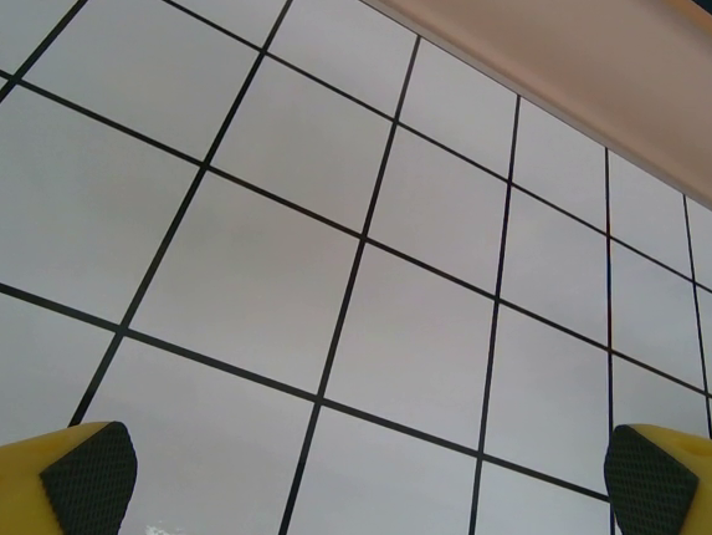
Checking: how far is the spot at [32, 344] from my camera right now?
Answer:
approx. 209mm
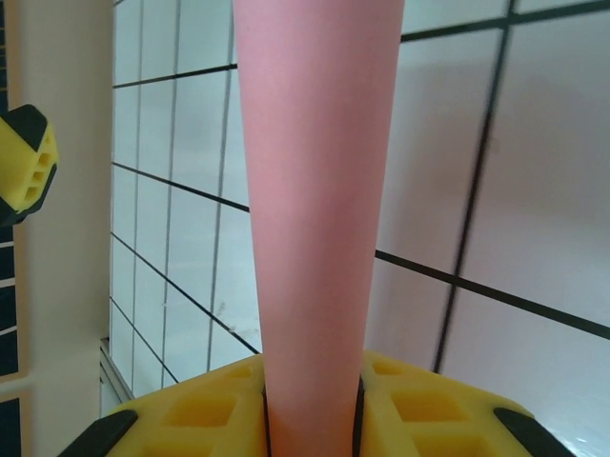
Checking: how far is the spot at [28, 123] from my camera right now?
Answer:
approx. 229mm
